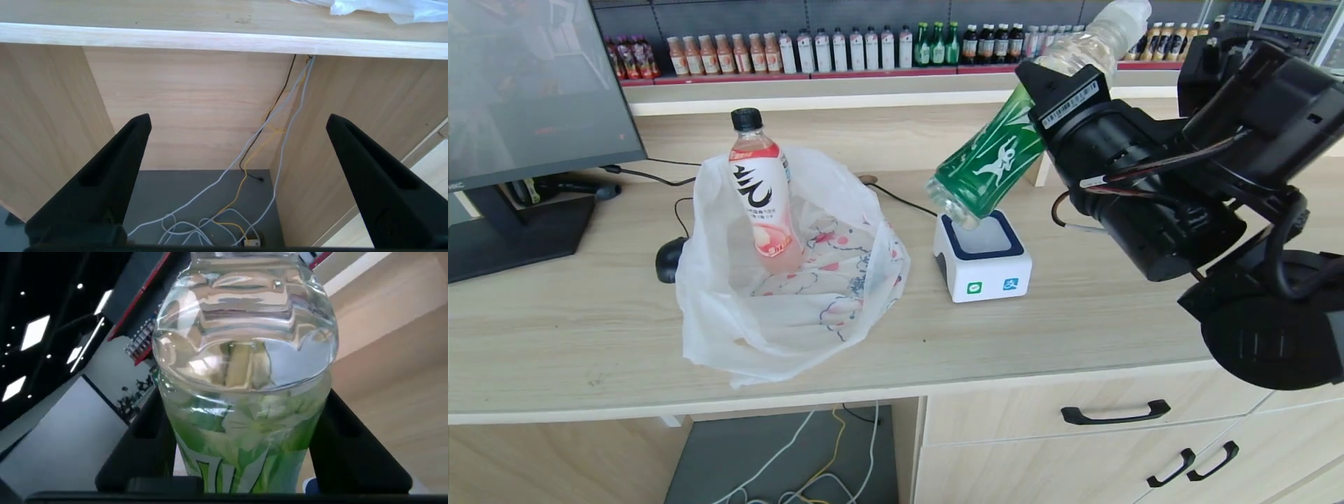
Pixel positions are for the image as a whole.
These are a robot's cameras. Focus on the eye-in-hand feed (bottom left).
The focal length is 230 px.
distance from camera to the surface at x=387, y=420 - 304 millimetres
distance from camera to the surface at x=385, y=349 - 397 millimetres
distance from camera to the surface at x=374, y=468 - 67 millimetres
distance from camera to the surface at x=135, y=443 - 78 millimetres
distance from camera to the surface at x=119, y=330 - 2167 millimetres
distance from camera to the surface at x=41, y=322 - 3028 millimetres
